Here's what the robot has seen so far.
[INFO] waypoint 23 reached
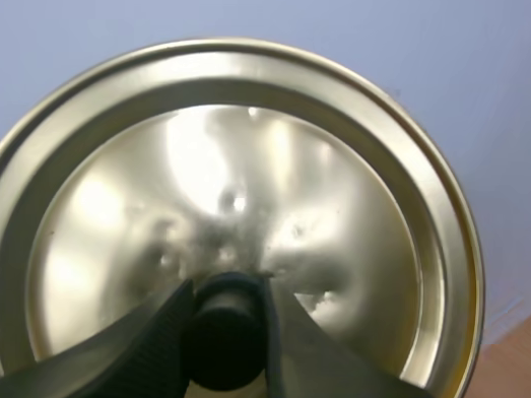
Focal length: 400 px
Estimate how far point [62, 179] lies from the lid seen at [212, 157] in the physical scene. Close to 60 millimetres.
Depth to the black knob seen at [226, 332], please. It's 108 millimetres away.
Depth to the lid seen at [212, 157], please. Roughly 158 millimetres.
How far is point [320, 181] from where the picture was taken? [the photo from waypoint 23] I'd estimate 161 millimetres.
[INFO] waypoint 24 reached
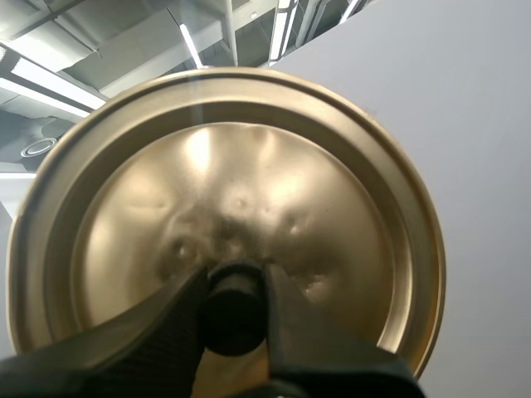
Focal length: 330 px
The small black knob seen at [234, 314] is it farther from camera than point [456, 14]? no
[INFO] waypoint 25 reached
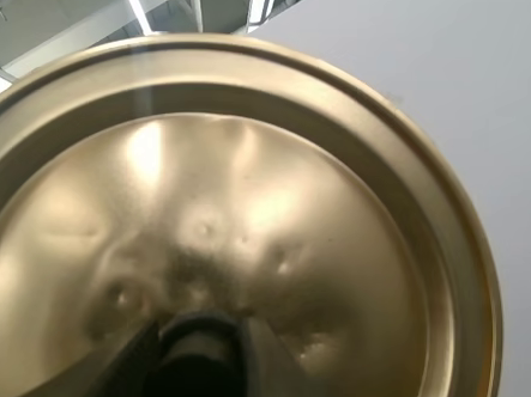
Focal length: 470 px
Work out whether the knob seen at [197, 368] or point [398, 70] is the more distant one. Point [398, 70], I'd say.
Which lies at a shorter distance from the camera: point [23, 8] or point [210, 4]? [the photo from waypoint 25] The nearer one is point [23, 8].
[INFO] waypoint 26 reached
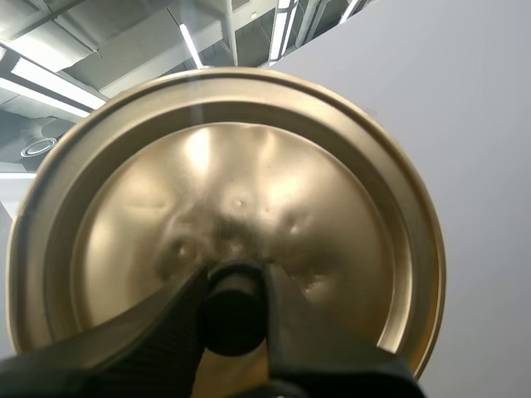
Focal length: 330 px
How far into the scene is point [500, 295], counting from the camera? Somewhere near 397 millimetres.
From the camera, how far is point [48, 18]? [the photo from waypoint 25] Around 2634 millimetres.
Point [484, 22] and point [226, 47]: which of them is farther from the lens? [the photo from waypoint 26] Point [226, 47], I'd say.
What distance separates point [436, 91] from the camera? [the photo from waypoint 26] 412 millimetres or so.
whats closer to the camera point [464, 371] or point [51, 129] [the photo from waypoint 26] The nearer one is point [464, 371].
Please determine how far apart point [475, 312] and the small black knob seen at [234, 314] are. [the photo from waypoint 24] Roughly 405 millimetres.
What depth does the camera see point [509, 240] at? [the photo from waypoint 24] Approximately 392 millimetres.
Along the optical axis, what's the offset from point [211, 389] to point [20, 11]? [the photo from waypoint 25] 2391 millimetres farther.
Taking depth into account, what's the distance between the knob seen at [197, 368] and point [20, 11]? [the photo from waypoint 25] Just about 2921 millimetres.
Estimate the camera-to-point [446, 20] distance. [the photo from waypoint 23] The depth is 343 millimetres.
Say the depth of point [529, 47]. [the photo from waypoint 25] That's 415 millimetres.
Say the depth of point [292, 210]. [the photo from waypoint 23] It's roughly 161 millimetres from the lens.
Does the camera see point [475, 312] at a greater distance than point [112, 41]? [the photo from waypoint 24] no
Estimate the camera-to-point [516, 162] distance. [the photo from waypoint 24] Approximately 381 millimetres.
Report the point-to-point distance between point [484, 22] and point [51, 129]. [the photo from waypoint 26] ~2517 millimetres
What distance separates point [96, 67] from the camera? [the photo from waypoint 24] Looks like 2602 millimetres.
